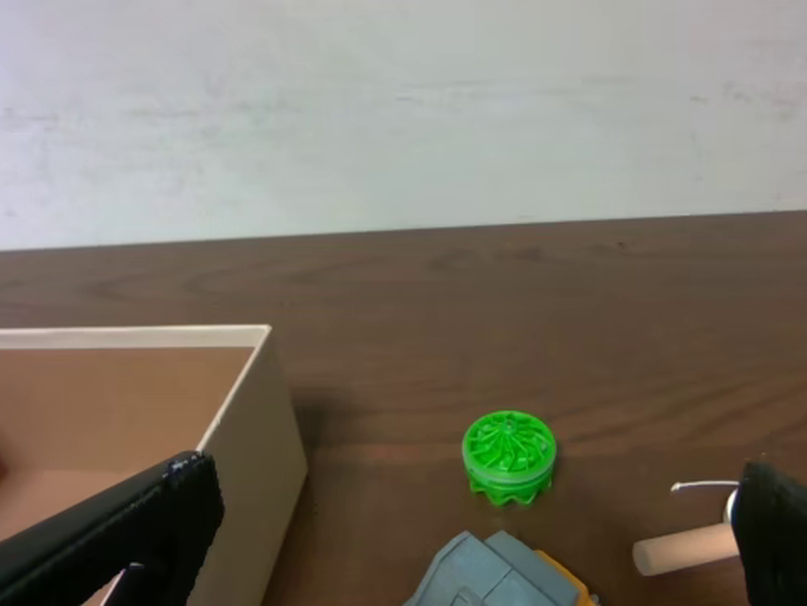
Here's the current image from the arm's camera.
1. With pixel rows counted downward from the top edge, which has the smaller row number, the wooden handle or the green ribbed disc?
the green ribbed disc
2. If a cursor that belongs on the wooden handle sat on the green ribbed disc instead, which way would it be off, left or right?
left
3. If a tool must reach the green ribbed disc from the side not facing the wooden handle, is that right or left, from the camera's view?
left
